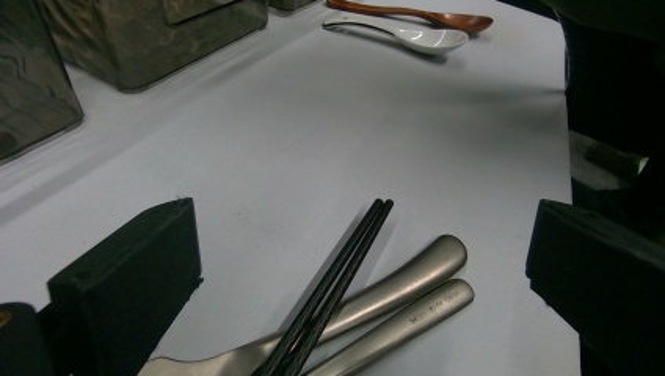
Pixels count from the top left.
The z-distance from the camera to point (88,240) is 14.1 cm.
The z-distance from the camera to the white ceramic spoon at (408,35) is 32.1 cm.
The z-distance from the camera to point (361,155) is 21.0 cm.
The z-distance from the camera to point (323,263) is 15.5 cm.
